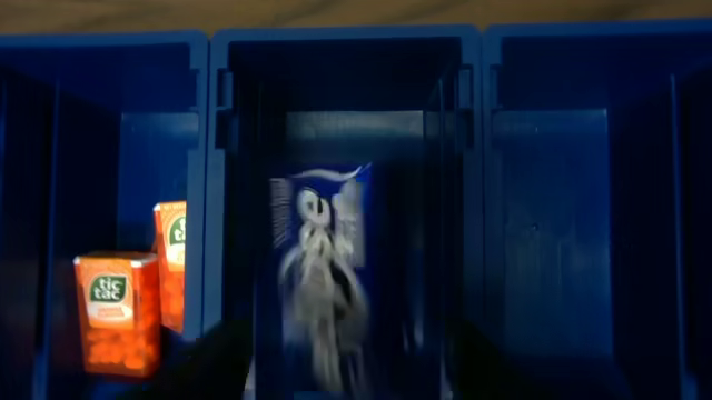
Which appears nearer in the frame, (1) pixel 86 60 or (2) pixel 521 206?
(1) pixel 86 60

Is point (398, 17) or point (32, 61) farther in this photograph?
point (398, 17)

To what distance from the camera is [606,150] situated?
0.20 metres

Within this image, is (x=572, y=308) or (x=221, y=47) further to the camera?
(x=572, y=308)

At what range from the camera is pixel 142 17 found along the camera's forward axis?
0.22 meters

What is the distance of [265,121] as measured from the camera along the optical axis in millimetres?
174

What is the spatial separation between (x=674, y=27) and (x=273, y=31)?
143mm

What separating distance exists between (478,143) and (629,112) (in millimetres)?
112

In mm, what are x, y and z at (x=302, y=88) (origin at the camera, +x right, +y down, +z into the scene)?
(-25, -56, 177)

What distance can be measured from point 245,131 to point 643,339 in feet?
0.68

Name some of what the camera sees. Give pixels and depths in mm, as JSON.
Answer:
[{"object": "blue packet", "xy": [320, 279], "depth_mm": 154}]

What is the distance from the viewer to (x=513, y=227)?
201 millimetres

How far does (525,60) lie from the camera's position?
14.6 centimetres

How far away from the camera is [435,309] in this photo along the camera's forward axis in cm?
17.5

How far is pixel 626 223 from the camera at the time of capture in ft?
0.60

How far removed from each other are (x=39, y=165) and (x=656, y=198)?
277mm

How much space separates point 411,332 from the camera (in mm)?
193

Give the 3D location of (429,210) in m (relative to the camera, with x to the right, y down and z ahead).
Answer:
(0.039, 0.004, 0.187)
